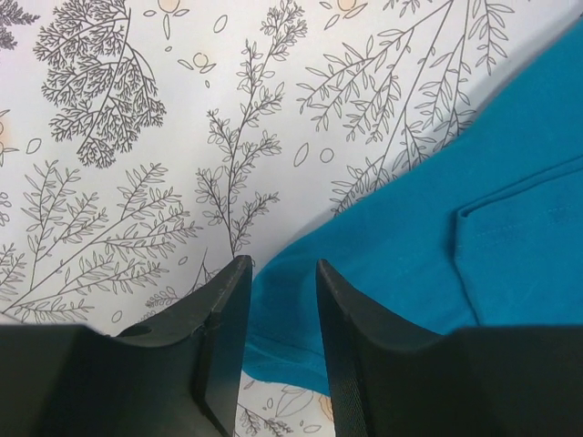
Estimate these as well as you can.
What depth would a depth sensor at the camera report for the spot at pixel (x=51, y=22)? Roughly is fine. Answer in a sentence.
Answer:
It's roughly 146 mm from the lens.
Quick one: depth of the spot at pixel (x=157, y=150)? Roughly is fine. Tell me briefly.
Answer:
Roughly 159 mm.
The spot at pixel (x=197, y=340) closer than the spot at pixel (x=324, y=422)? (Y/N)
Answer:
Y
What is the depth value of the spot at pixel (x=197, y=63)? Roughly is fine. Answer in a sentence.
Answer:
The spot at pixel (x=197, y=63) sits about 150 mm away.
The spot at pixel (x=51, y=212) is how far from the camera? Roughly is fine. Answer in a sentence.
Answer:
I'd say 167 mm.
What's the distance to the spot at pixel (x=423, y=61) from the camera position? Roughly is fine. Answer in a sentence.
Answer:
The spot at pixel (x=423, y=61) sits about 149 mm away.
